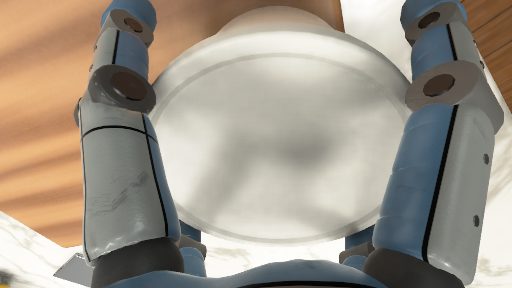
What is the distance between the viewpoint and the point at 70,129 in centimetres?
18.6

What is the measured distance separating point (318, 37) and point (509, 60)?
1470 millimetres

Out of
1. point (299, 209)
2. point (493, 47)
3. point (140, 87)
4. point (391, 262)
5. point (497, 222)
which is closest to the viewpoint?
point (391, 262)

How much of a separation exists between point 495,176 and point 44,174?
0.390 metres

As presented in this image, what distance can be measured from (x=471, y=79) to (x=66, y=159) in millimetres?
253

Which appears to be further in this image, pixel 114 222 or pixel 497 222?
pixel 497 222

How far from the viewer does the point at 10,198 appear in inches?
9.74

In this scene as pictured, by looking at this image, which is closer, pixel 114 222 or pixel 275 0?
pixel 114 222

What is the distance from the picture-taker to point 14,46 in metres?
0.147

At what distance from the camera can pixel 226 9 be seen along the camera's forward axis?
0.422ft

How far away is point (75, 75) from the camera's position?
15.7cm

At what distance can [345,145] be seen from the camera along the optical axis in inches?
3.45

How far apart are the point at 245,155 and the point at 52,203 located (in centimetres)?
25.6

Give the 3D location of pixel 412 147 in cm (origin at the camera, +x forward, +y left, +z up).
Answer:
(5.2, -3.2, -0.1)

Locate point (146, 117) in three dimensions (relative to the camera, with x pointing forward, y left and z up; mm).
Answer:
(61, 26, 6)

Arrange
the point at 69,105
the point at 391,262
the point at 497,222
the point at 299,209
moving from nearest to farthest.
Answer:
the point at 391,262 → the point at 299,209 → the point at 69,105 → the point at 497,222

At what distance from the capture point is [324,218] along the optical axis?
11.6 centimetres

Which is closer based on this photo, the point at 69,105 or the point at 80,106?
the point at 80,106

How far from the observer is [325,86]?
0.241 ft

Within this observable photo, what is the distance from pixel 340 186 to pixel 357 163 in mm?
14

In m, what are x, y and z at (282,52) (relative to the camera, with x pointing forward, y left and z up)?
(0.066, -0.007, 0.024)

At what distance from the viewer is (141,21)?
0.083m
